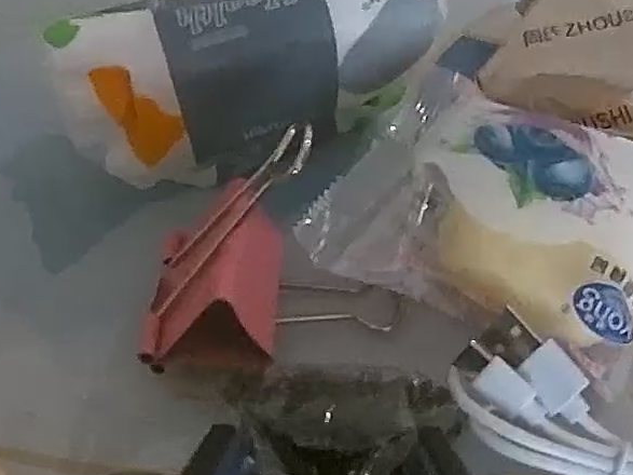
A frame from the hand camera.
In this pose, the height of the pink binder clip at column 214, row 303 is 28 millimeters.
